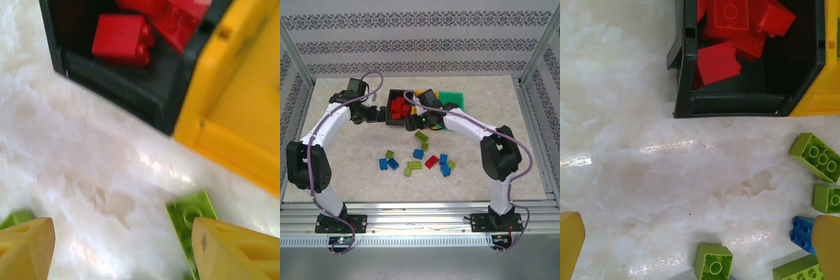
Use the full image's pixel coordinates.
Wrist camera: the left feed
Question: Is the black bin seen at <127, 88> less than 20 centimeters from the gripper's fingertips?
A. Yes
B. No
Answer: A. Yes

